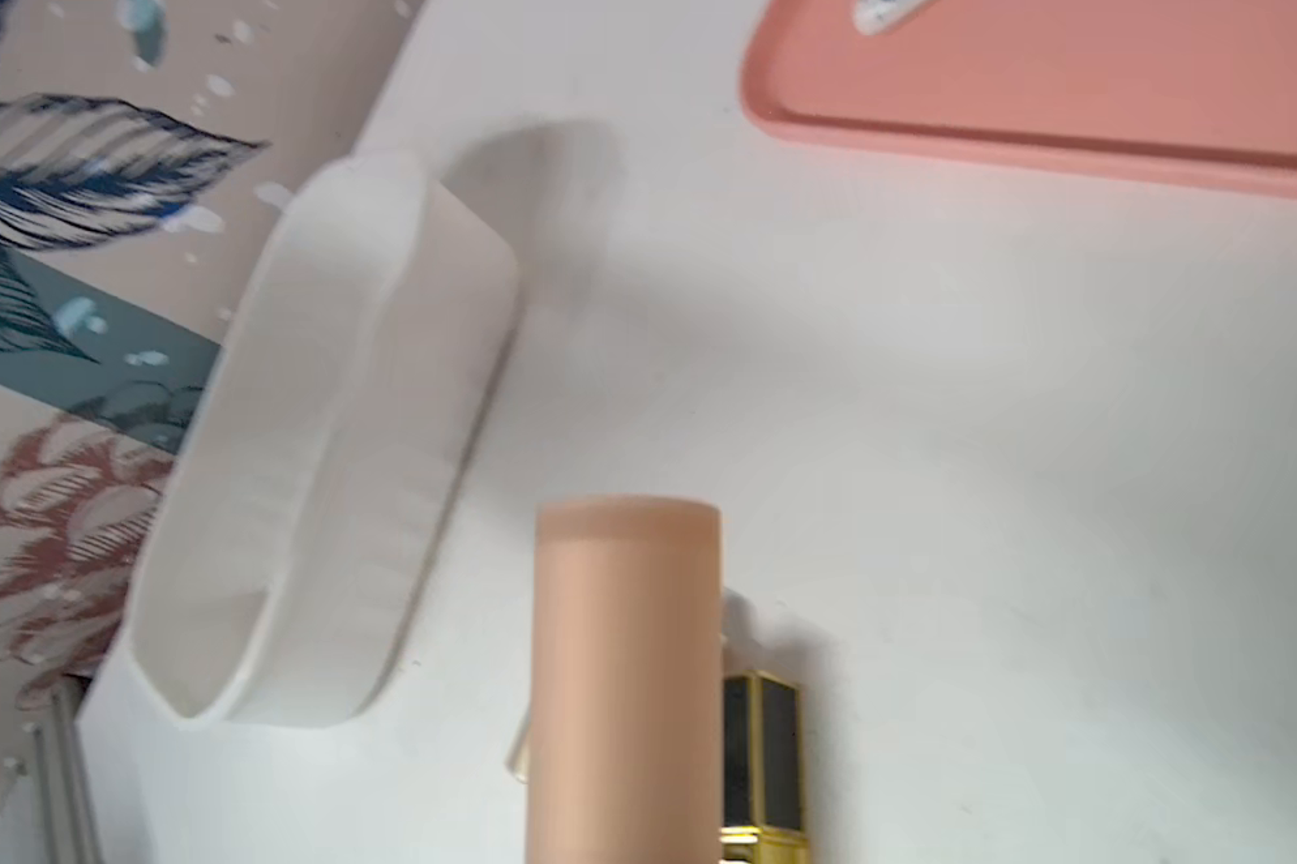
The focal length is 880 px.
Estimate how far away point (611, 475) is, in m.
0.318
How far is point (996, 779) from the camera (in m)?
0.198
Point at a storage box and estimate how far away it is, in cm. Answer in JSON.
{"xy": [412, 478], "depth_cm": 36.4}
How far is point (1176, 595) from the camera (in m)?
0.185
